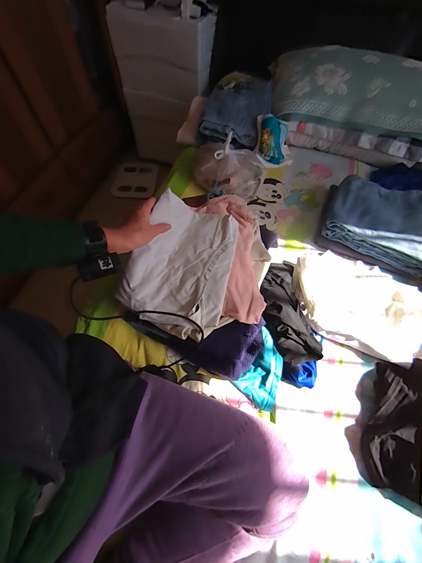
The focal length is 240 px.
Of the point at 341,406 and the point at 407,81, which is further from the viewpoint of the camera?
the point at 407,81

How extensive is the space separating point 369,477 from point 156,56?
1729mm

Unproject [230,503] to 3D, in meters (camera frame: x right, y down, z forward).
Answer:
(0.028, 0.327, 0.345)

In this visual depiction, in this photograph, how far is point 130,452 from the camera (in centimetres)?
36.5

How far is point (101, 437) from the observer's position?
31.9 cm

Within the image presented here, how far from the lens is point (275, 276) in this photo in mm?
632

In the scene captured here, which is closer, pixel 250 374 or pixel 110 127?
pixel 250 374

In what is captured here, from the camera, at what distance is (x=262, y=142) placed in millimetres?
900

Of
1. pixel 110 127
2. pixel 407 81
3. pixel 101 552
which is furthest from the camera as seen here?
pixel 110 127

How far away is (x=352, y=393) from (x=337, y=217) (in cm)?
47.5

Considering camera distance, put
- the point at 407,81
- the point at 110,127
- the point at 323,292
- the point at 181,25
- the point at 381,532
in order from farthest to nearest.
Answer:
the point at 110,127 → the point at 181,25 → the point at 407,81 → the point at 323,292 → the point at 381,532

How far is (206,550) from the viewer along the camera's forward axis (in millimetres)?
340

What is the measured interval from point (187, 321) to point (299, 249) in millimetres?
456

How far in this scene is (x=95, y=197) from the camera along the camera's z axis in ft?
5.088

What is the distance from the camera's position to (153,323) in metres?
0.526

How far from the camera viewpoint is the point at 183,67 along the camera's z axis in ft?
3.889

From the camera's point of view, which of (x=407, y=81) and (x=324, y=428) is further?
(x=407, y=81)

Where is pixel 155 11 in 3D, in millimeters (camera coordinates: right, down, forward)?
(-251, -1197, 1091)

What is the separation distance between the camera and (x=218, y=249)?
543mm

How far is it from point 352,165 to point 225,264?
0.798 metres

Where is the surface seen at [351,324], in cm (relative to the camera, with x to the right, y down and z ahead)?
(33.9, 10.5, 58.8)

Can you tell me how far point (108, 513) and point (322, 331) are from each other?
1.802 feet

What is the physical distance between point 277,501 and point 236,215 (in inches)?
21.51
